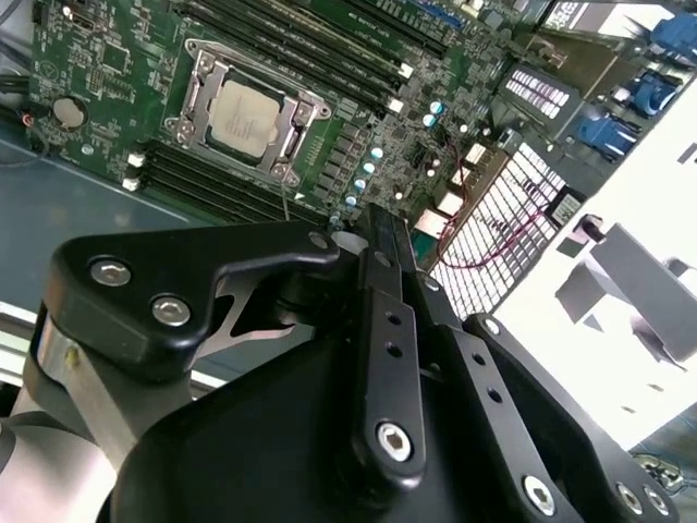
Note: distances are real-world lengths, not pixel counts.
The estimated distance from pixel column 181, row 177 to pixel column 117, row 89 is 7.0 cm.
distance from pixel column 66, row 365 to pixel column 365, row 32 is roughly 25.8 cm
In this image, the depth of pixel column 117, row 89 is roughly 29.3 cm.
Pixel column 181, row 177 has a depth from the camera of 32.2 cm.
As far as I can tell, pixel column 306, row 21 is 26.5 cm from the camera.
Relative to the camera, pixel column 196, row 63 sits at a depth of 27.8 cm.
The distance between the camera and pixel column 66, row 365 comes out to 7.5 cm.
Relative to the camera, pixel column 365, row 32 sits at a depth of 26.8 cm.
